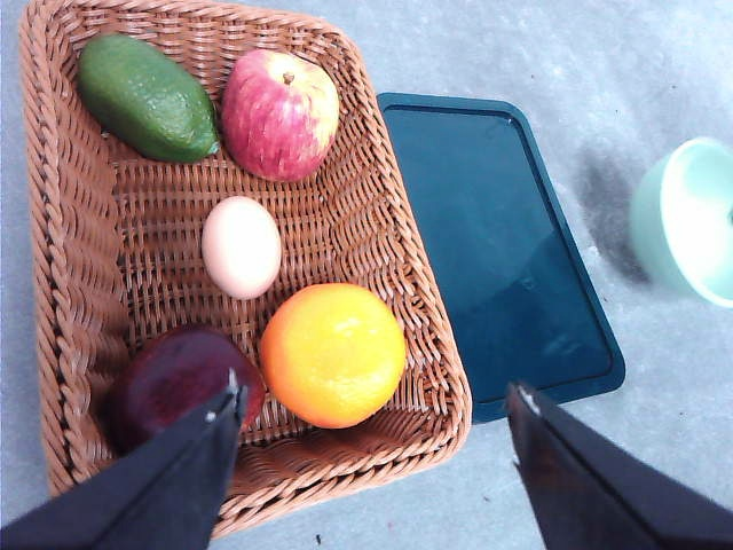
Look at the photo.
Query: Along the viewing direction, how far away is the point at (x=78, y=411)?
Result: around 21.5 centimeters
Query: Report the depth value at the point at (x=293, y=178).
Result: around 33.3 centimeters
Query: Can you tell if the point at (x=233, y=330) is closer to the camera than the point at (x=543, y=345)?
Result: yes
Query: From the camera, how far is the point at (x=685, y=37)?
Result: around 70.1 centimeters
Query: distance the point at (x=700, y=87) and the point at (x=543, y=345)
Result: around 48.2 centimeters
